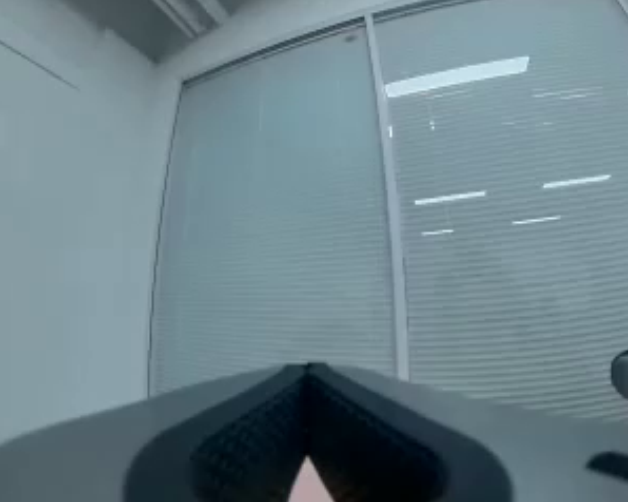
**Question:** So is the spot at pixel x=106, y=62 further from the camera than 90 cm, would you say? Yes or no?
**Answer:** yes

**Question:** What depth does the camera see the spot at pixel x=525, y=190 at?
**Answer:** about 87.6 cm

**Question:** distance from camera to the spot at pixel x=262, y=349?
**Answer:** about 114.2 cm

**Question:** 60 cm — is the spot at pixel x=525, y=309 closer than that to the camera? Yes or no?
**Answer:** no

